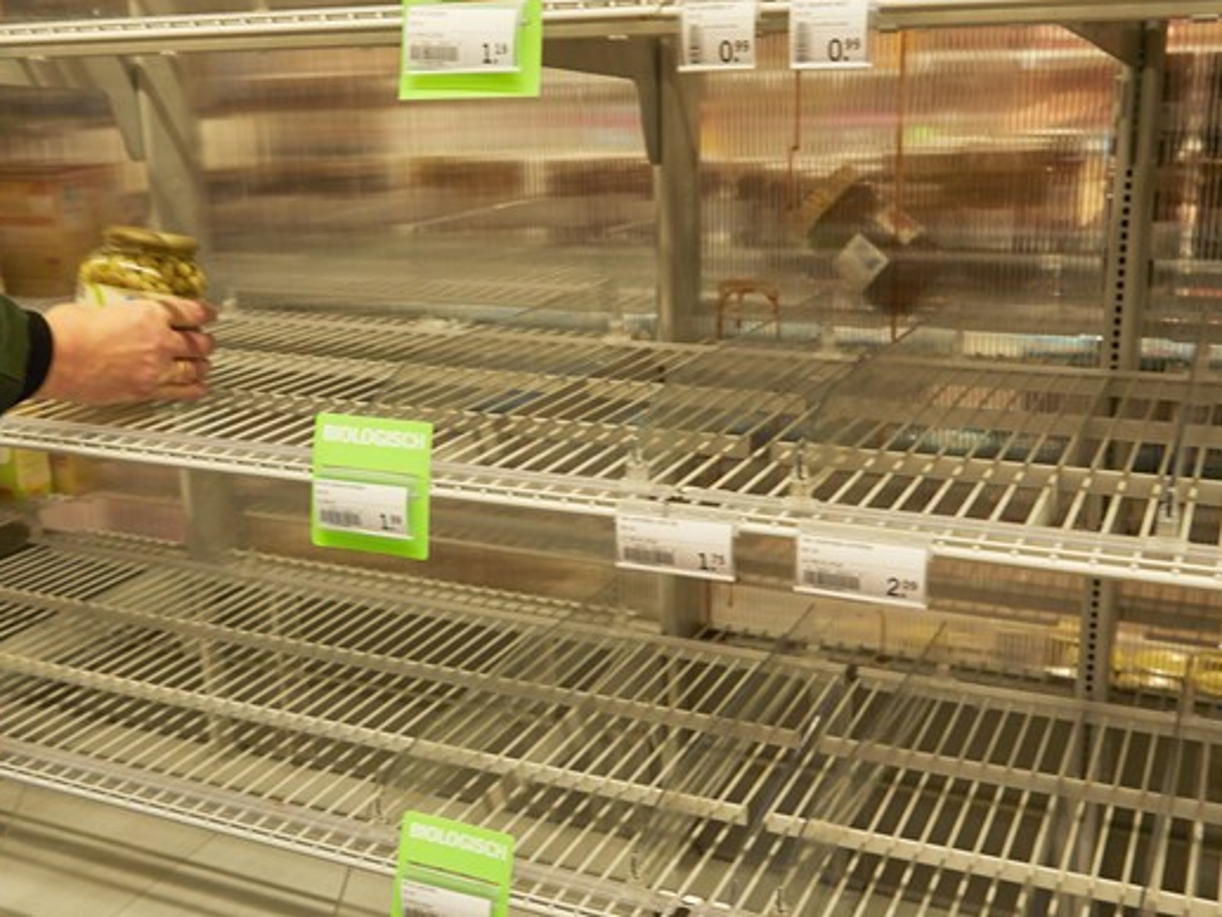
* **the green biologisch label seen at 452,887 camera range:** 98 centimeters
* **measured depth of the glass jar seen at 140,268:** 110 centimeters
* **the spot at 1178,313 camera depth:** 113 centimeters
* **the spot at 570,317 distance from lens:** 129 centimeters
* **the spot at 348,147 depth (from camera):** 137 centimeters
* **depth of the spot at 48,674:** 125 centimeters
